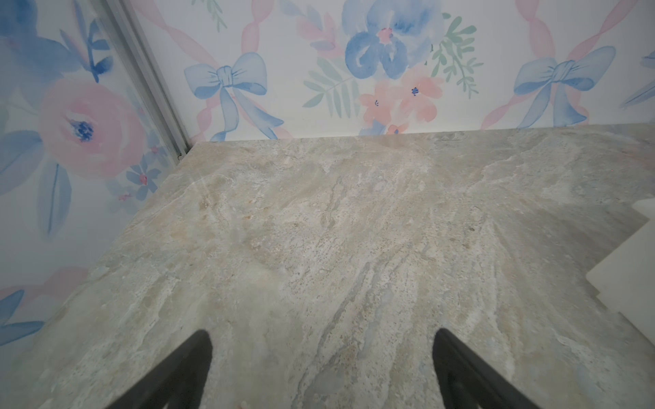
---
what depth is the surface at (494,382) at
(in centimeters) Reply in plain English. The depth of the surface at (494,382) is 6.6 cm.
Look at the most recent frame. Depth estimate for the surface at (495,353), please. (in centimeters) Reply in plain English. In camera coordinates, the surface at (495,353) has a depth of 16.4 cm.
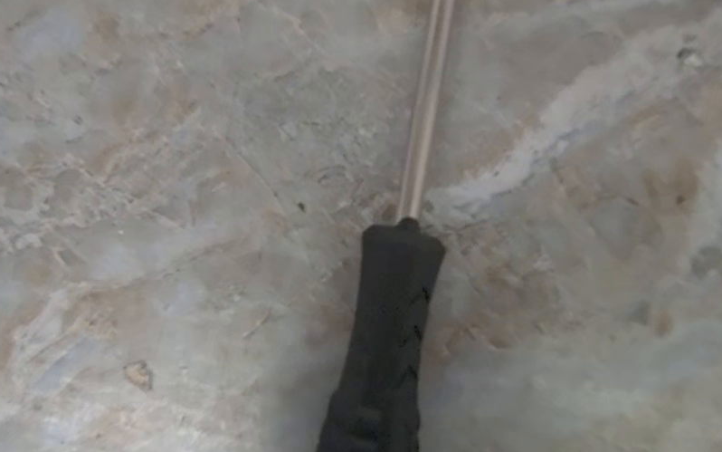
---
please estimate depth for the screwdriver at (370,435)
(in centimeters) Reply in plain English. The distance from the camera to the screwdriver at (370,435) is 10.3 cm.
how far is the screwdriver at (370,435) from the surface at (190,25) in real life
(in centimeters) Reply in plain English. Measured in 3D, the distance from the surface at (190,25) to the screwdriver at (370,435) is 7.7 cm.
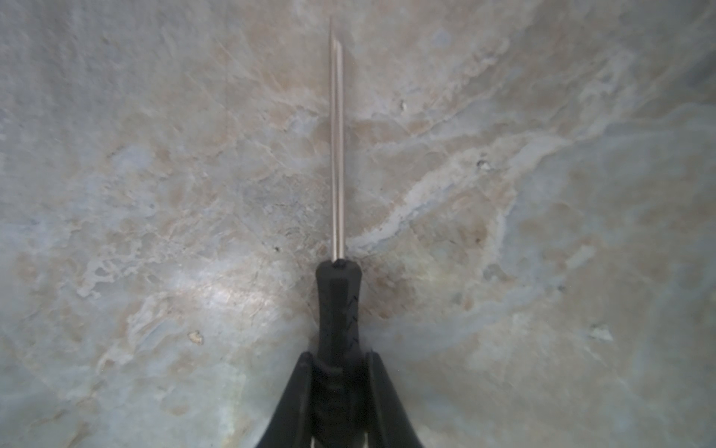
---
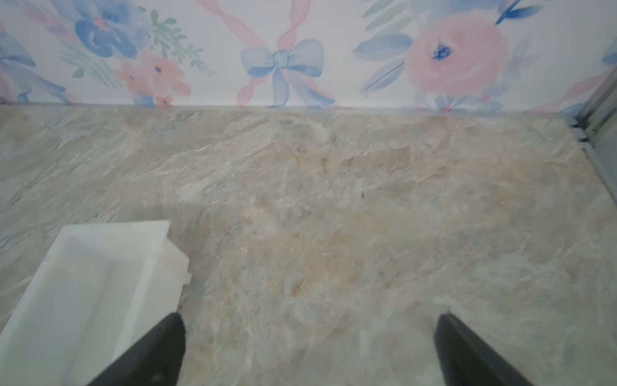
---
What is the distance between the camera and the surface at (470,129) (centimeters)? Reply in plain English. The surface at (470,129) appears at a camera distance of 40.2 cm.
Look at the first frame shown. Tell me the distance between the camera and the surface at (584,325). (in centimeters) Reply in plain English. Measured from the camera, the surface at (584,325) is 17.2 cm away.
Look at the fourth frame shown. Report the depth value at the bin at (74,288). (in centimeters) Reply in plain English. In camera coordinates, the bin at (74,288) has a depth of 30.3 cm.
